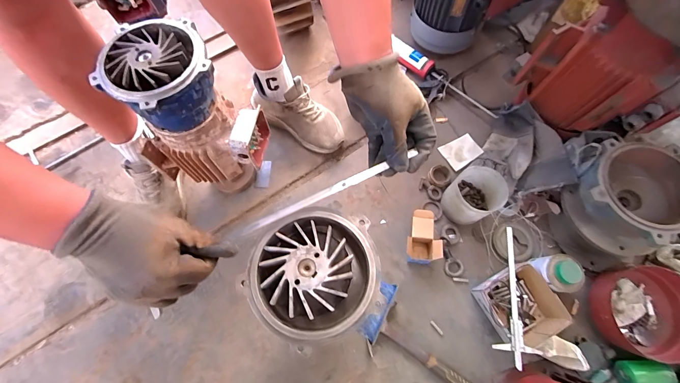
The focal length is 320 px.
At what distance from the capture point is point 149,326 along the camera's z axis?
0.738 metres

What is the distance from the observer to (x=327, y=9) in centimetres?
36.5

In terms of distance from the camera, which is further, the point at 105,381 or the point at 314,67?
the point at 314,67

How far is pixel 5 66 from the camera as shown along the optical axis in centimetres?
107.6

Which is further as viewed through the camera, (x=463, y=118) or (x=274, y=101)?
(x=463, y=118)

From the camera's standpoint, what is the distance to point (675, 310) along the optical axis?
71.9 centimetres

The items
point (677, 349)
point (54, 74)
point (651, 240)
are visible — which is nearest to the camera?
point (54, 74)

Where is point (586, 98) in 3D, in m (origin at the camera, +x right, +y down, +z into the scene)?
(0.542, -0.205, 0.698)

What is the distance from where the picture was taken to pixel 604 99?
675 millimetres

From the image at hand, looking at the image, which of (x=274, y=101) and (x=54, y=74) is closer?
(x=54, y=74)

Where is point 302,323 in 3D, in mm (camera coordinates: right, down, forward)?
(-49, 172, 416)

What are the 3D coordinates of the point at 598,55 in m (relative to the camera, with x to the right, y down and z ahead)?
(0.527, -0.277, 0.647)

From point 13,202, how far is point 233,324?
58.9cm

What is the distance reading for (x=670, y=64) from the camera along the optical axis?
57.8 cm

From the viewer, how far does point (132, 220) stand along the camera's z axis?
0.319m

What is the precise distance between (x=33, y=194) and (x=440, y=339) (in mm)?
785

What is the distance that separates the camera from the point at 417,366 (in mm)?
739

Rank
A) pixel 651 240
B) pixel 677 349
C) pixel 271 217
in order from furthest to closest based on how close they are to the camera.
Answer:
pixel 677 349 → pixel 651 240 → pixel 271 217

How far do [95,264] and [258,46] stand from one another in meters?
0.571

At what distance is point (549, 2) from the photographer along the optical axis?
104.3 centimetres

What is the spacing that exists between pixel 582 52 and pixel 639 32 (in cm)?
9.3

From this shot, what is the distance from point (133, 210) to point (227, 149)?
34.4 cm

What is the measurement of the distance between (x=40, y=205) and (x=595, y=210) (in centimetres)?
93.7
